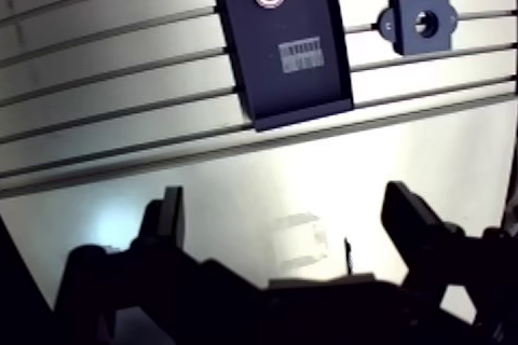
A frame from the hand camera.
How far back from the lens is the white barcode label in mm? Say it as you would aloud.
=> Four hundred seventy-three millimetres
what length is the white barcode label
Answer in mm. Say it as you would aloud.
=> Fifty-two millimetres
